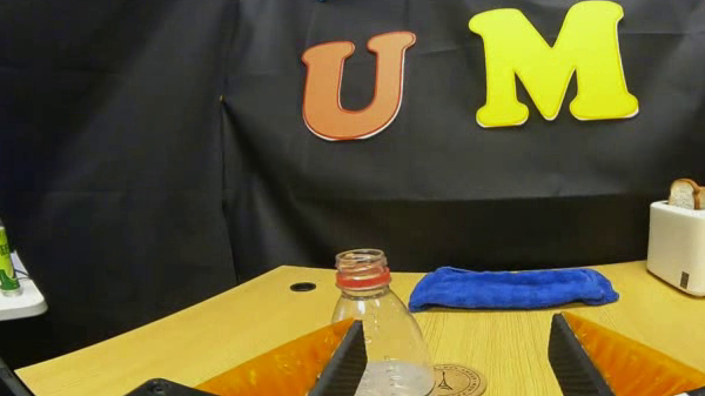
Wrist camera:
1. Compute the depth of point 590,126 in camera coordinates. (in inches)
22.9 in or so.
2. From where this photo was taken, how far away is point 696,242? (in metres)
Close to 0.347 m.
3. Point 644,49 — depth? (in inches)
20.5 in, roughly.
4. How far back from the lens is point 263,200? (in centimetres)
About 93.9 cm.
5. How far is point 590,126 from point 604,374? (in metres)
My estimate is 0.653 m.
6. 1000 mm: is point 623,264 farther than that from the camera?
no
